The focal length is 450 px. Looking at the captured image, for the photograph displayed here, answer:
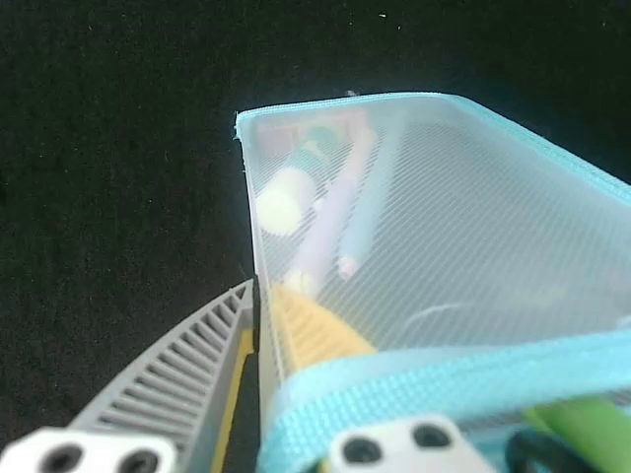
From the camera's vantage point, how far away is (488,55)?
0.24 m

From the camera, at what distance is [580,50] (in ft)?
0.80

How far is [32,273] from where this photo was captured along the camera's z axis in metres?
0.25

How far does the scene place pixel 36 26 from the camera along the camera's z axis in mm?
230

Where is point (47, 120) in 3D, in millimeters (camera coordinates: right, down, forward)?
(-136, -58, 238)

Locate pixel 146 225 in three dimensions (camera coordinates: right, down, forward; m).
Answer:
(-0.088, -0.003, 0.249)

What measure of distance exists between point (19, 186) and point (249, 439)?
193 mm

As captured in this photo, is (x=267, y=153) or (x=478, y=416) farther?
(x=267, y=153)

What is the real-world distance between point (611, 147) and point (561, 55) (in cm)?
5.9

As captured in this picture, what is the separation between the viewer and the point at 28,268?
0.25 metres

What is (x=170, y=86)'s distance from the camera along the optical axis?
23.8 cm

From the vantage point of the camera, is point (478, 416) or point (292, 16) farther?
point (292, 16)

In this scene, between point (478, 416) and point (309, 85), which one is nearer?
point (478, 416)

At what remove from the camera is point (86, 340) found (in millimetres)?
258

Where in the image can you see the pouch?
[443,226]

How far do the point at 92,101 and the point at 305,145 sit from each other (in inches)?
4.50

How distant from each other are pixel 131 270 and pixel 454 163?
0.18 meters

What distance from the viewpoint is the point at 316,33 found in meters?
0.24
